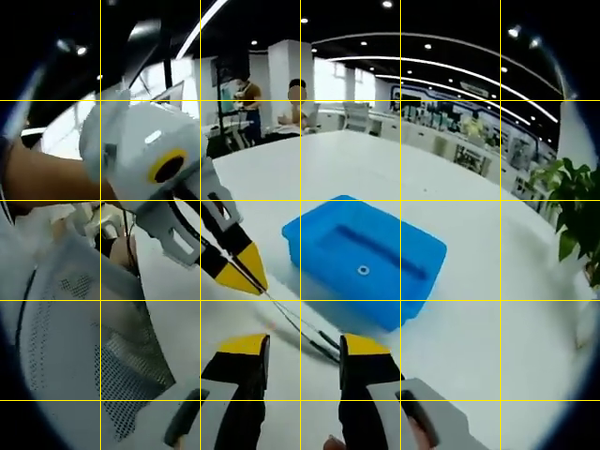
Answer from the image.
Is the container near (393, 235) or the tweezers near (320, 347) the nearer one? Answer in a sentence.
Of the tweezers near (320, 347) and the container near (393, 235), the one nearer the lens is the tweezers.
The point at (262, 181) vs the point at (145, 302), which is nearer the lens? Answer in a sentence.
Of the point at (262, 181) and the point at (145, 302), the shallower in depth is the point at (145, 302).
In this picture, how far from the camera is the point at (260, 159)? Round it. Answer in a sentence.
The point at (260, 159) sits 0.61m from the camera.
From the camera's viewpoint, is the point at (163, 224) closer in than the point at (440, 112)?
yep
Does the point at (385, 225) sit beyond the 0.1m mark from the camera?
yep
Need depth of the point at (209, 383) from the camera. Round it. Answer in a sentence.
The camera's distance to the point at (209, 383) comes out to 0.05m.
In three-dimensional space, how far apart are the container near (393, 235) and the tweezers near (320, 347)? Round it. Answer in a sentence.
The distance separating the container near (393, 235) and the tweezers near (320, 347) is roughly 0.17m.
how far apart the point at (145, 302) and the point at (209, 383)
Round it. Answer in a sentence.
The actual distance between the point at (145, 302) and the point at (209, 383) is close to 0.24m.
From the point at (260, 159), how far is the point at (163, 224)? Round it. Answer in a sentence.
As the crow flies, the point at (260, 159) to the point at (163, 224) is 0.54m.
